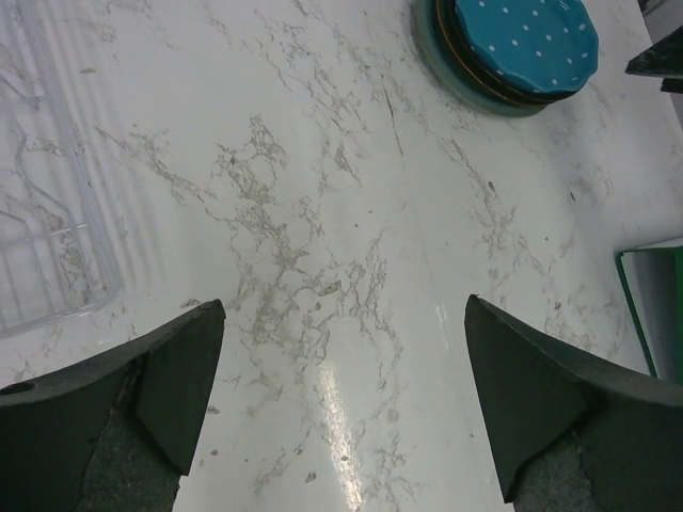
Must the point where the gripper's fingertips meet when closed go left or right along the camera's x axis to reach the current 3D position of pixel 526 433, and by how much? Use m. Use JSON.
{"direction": "right", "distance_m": 0.044}

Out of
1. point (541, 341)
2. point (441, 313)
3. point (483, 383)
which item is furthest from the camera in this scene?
point (441, 313)

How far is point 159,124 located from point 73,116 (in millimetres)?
69

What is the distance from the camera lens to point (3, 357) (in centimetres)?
30.7

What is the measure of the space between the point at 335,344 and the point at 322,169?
0.175 m

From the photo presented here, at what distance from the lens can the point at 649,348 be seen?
520mm

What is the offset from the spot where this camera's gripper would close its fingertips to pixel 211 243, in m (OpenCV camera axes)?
(-0.120, -0.031, 0.225)

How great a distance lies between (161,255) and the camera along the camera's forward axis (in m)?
0.358

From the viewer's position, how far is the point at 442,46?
47.7 centimetres

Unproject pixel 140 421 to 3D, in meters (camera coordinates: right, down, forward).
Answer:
(-0.045, 0.036, 0.090)

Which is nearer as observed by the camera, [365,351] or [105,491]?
[105,491]

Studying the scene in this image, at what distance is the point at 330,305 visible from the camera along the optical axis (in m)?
0.400

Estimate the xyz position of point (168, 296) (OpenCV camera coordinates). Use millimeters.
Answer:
(-153, 33, 354)

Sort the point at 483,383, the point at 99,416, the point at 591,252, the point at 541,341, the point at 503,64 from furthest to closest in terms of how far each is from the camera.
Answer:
the point at 591,252 > the point at 503,64 > the point at 483,383 > the point at 541,341 > the point at 99,416

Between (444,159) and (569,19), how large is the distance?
0.257m

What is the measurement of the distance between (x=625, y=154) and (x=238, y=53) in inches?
21.33

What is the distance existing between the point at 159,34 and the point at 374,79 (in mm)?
224

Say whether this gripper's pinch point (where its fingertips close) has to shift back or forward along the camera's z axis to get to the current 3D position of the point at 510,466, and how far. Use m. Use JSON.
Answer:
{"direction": "back", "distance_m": 0.041}

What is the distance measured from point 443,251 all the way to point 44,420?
42.2cm

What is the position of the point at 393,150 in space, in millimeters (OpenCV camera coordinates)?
(50, -117, 461)

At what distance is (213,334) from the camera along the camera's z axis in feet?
0.456

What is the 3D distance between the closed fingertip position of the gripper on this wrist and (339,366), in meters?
0.255

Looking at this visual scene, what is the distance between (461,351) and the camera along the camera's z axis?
438 millimetres

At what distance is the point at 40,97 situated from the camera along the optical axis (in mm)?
351

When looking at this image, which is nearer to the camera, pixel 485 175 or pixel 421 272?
pixel 421 272

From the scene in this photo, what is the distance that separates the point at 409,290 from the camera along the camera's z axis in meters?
0.432

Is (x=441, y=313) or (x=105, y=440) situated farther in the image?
(x=441, y=313)
